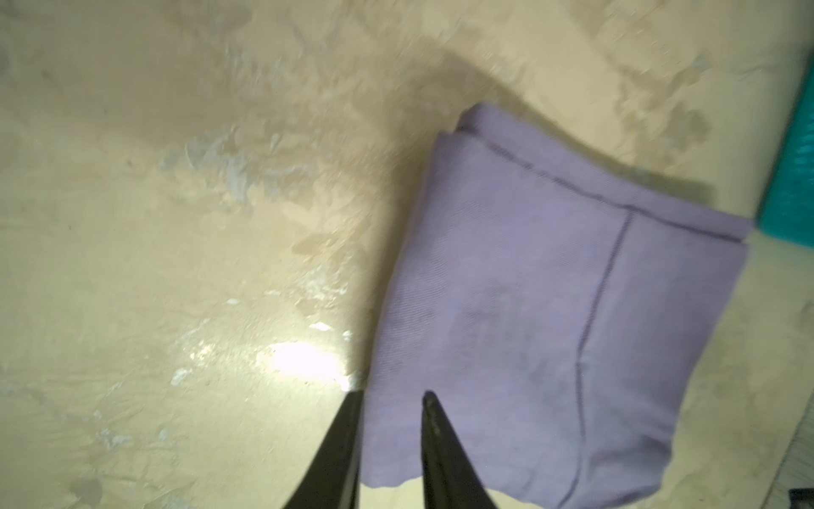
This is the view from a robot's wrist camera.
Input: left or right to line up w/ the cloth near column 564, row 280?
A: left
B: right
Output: B
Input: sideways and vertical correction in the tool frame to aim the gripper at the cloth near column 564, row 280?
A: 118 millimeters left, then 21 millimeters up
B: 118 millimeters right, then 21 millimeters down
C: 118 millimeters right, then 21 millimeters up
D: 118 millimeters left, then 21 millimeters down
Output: B
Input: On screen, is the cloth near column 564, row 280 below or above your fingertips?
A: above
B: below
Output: A
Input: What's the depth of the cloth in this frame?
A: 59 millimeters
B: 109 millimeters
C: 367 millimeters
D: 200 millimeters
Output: D
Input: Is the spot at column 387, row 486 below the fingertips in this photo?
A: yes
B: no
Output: A
